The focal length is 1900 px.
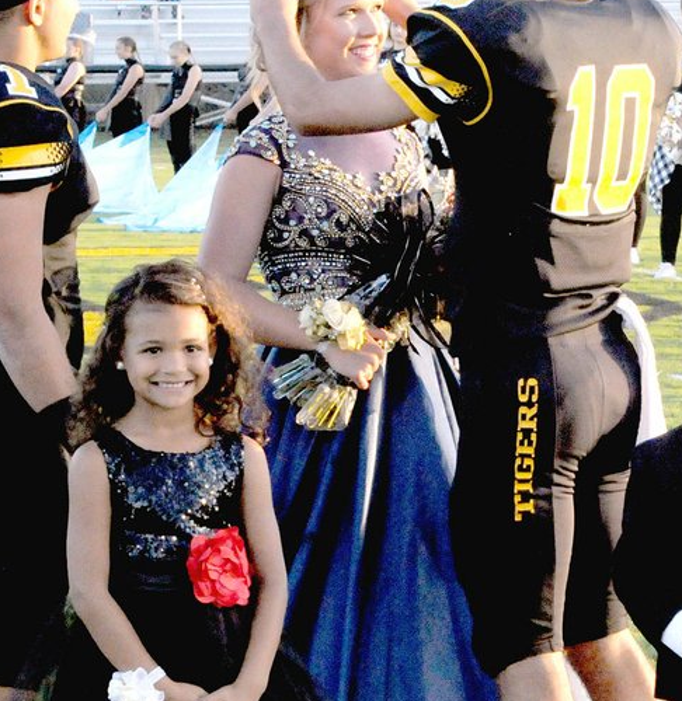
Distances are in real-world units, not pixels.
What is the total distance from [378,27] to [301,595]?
46.9 inches

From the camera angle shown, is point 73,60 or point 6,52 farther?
point 73,60

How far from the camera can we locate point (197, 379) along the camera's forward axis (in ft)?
10.7

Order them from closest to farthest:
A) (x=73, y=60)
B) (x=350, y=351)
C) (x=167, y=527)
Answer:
(x=167, y=527) < (x=350, y=351) < (x=73, y=60)

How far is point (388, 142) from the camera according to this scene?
4.04 m

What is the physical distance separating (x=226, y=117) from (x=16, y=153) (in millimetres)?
12831

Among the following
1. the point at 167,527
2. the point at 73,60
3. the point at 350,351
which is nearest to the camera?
the point at 167,527

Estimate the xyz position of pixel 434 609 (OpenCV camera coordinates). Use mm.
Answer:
(191, 530, 3880)

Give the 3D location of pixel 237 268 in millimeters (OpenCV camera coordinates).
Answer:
(-207, -164, 3811)

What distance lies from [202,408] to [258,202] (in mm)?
677

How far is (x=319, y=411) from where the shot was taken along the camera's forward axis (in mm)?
3881

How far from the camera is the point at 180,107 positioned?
21254mm

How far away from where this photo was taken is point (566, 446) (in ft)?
11.3

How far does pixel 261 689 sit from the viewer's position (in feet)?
10.3

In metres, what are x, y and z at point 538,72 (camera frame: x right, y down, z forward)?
(0.34, -0.47, 3.26)

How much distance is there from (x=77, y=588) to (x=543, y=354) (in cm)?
93

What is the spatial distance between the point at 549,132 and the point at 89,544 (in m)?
1.06

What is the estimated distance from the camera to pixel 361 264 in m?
3.93

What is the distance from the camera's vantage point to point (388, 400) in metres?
4.00

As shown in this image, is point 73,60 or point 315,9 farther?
point 73,60

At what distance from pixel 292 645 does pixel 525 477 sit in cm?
66

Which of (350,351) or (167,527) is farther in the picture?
(350,351)

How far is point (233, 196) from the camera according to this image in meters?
3.86
